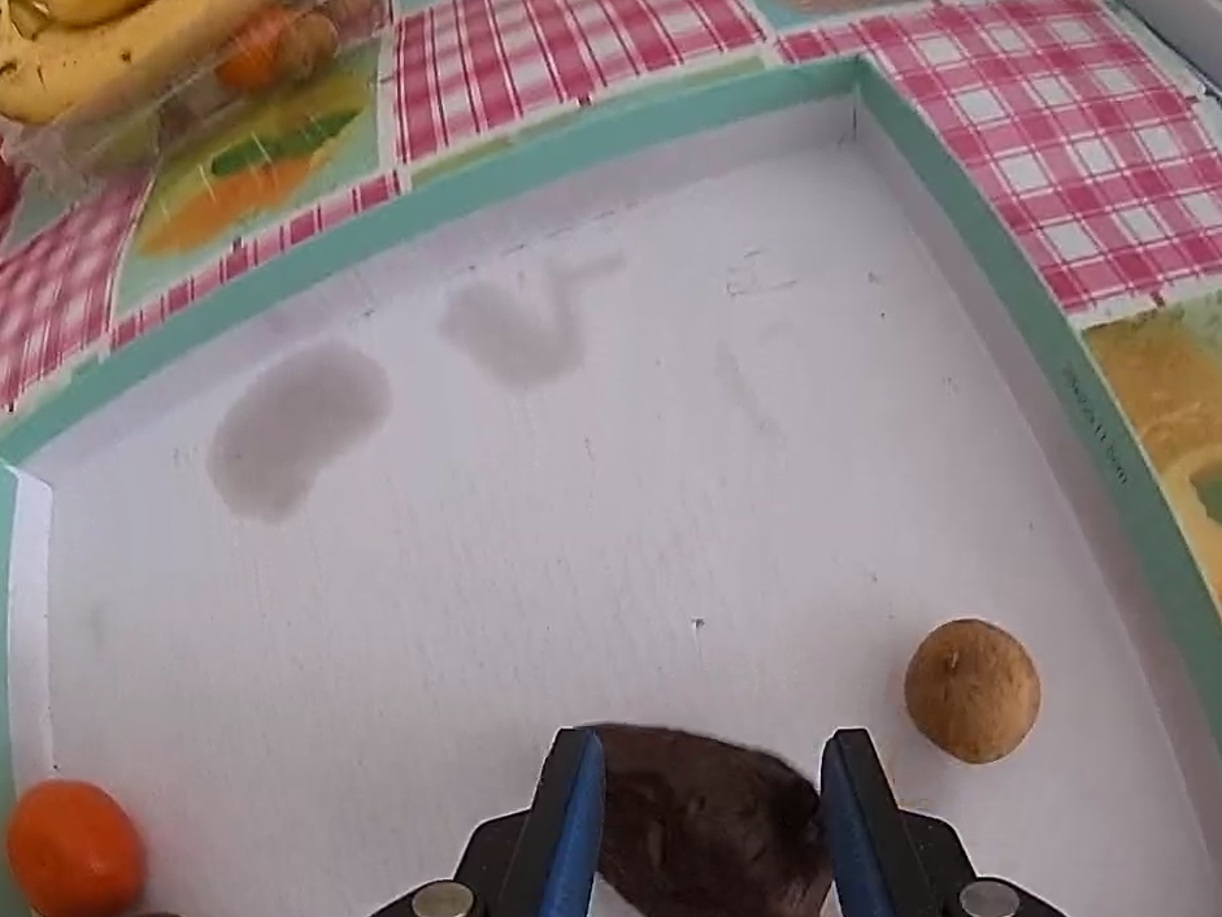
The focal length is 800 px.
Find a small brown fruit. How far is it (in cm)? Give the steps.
Position in the image: (972, 691)
Endpoints: (926, 738), (1021, 643)
Apparent size = √((1021 - 926)² + (738 - 643)²) = 134 px
True size ≈ 2.4 cm
Distance = focal length · true size / apparent size = 800 · 2.4 / 134 = 14.3 cm
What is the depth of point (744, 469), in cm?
17.2
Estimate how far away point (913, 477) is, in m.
0.167
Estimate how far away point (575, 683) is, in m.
0.161
